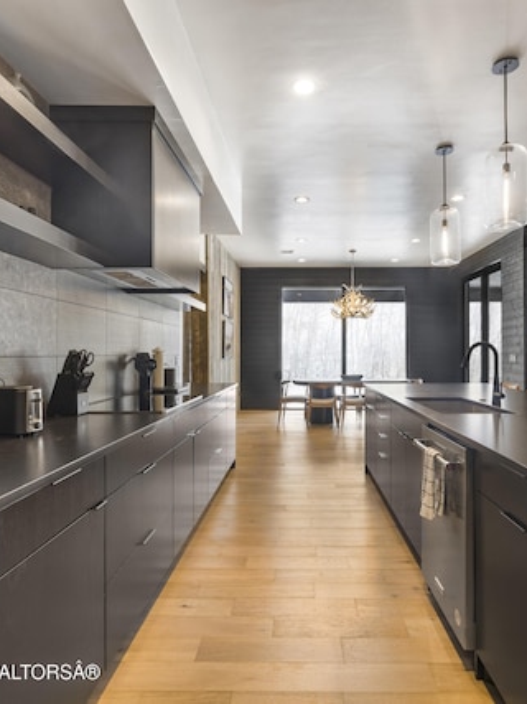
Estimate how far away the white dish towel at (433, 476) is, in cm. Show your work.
Opposite edges: (430, 445), (432, 520)
True span: about 31.3 cm
Span in the image = sqrt((432 - 430)^2 + (520 - 445)^2) = 75 px
Focal length: about 480 px
Depth = focal length * true span / span in the image = 480 * 31.3 / 75 = 200.3 cm
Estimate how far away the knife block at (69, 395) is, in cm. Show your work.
Opposite edges: (47, 404), (88, 404)
True span: about 20.8 cm
Span in the image = 88 - 47 = 41 px
Depth = focal length * true span / span in the image = 480 * 20.8 / 41 = 243.5 cm
